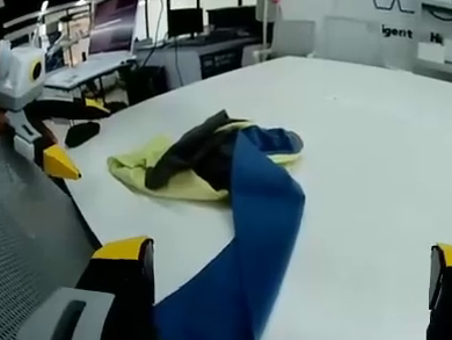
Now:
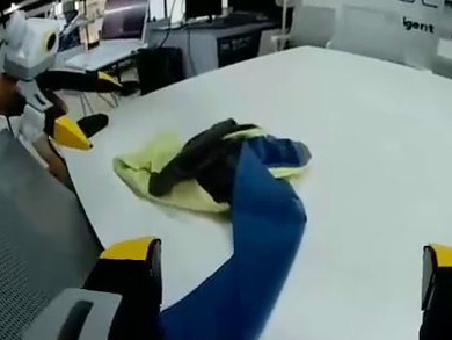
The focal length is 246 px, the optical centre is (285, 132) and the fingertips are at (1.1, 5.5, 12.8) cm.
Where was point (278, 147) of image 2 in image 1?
[272, 136]
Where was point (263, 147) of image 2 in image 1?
[258, 136]
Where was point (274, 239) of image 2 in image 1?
[274, 221]
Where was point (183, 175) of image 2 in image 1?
[180, 165]
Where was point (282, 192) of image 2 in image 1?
[279, 175]
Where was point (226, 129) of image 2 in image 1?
[219, 122]
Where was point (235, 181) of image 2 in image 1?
[233, 168]
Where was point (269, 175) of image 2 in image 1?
[266, 160]
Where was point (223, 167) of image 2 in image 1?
[218, 157]
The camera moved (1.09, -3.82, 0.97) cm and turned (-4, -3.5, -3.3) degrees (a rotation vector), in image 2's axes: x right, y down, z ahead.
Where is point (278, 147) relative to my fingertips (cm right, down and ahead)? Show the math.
Same point in image 1: (272, 136)
Lens distortion: small
With the camera's turn undone = (272, 136) rotated by (4, 3.5, 3.3) degrees = (287, 119)
Disparity in y = 119 − 147 = -28 px
Pixels from centre = 119 − 132 = -13 px
Depth = (focal length × move down − pixels from centre × move ahead) / disparity = (246 × (-3.82) − (-13) × 0.97) / (-28) = (-939.72 − (-12.61)) / (-28) = -927.11 / (-28) = 33.1 cm
Right of the camera = (x − centre x) × depth / focal length = (278 − 285) × 33.1 / 246 = -0.9 cm
Down from the camera = (y − centre y) × depth / focal length = (147 − 132) × 33.1 / 246 = 2.0 cm
From the fingertips = (right, down, depth) − fingertips = (-0.9, 2.0, 33.1) − (1.1, 5.5, 12.8) = (-2.0, -3.5, 20.3) cm
Between the fingers? no
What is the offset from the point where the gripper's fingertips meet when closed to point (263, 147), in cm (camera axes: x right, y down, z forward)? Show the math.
Same point in image 1: (258, 136)
Lens distortion: small
With the camera's turn undone = (258, 136) rotated by (4, 3.5, 3.3) degrees = (273, 118)
Disparity in y = 118 − 147 = -29 px
Pixels from centre = 118 − 132 = -14 px
Depth = (focal length × move down − pixels from centre × move ahead) / disparity = (246 × (-3.82) − (-14) × 0.97) / (-29) = (-939.72 − (-13.58)) / (-29) = -926.14 / (-29) = 31.9 cm
Right of the camera = (x − centre x) × depth / focal length = (263 − 285) × 31.9 / 246 = -2.9 cm
Down from the camera = (y − centre y) × depth / focal length = (147 − 132) × 31.9 / 246 = 1.9 cm
From the fingertips = (right, down, depth) − fingertips = (-2.9, 1.9, 31.9) − (1.1, 5.5, 12.8) = (-4.0, -3.6, 19.1) cm
Between the fingers? no
